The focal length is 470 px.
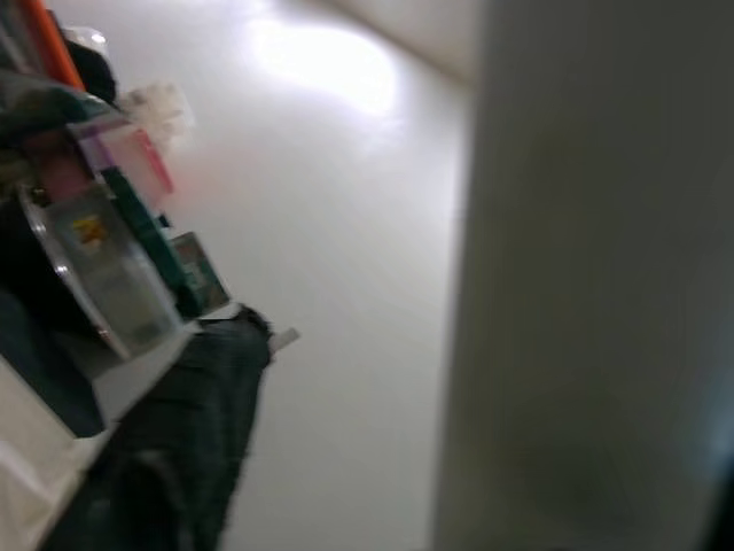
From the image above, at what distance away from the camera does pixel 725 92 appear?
0.610ft

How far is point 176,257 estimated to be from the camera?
0.850 meters

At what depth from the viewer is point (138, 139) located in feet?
3.192
